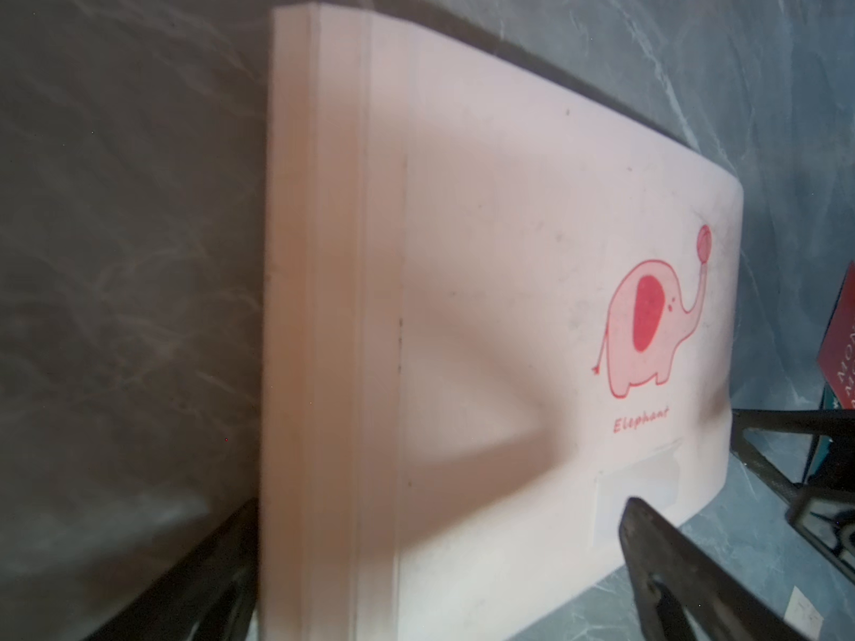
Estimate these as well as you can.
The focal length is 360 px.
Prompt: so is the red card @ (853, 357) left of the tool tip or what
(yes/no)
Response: No

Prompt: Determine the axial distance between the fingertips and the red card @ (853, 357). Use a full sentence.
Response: Only counting the approach direction, the red card @ (853, 357) is forward of the fingertip plane by 19.2 centimetres.

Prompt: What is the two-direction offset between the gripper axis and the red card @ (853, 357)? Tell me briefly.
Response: Move 34.1 centimetres right and 7.8 centimetres down.

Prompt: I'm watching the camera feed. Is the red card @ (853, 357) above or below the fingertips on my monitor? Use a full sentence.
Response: The red card @ (853, 357) appears above the fingertips in the 2D image.

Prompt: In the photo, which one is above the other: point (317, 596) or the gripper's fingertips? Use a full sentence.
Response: The gripper's fingertips appear above point (317, 596) in the photo.

